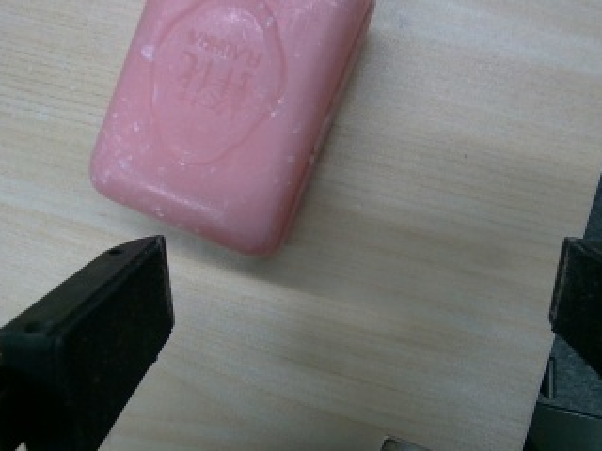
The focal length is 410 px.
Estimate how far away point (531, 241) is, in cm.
12.4
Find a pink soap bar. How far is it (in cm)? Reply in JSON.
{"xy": [237, 64], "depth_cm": 10.0}
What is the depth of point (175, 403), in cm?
13.6
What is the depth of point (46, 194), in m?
0.14
